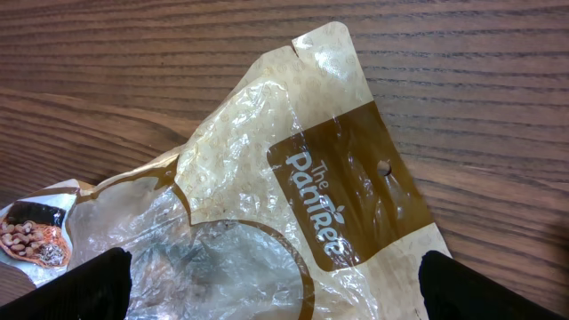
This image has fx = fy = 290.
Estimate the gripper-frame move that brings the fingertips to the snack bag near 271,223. Left by 0.6 centimetres / down by 2.4 centimetres / forward by 5.4 centimetres.
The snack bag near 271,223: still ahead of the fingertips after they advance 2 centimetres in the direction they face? Yes.
